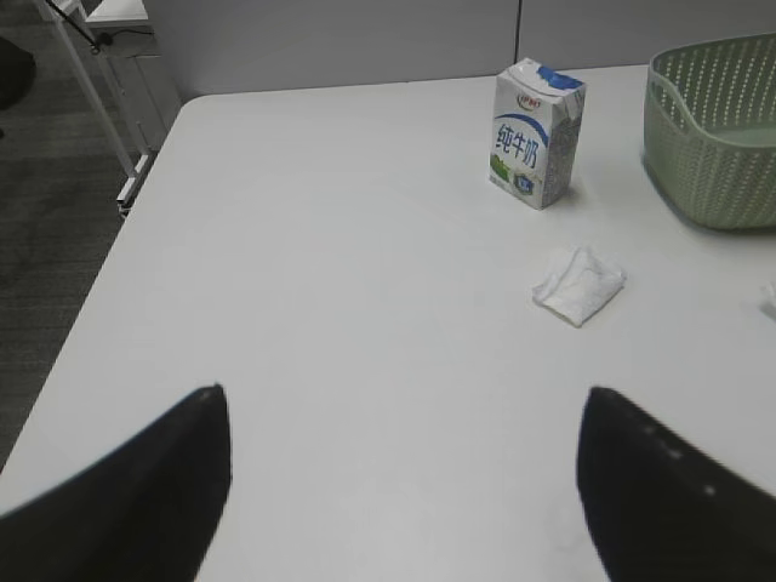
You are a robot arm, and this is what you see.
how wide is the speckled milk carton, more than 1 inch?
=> Yes.
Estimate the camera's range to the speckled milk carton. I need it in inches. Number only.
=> 16.8
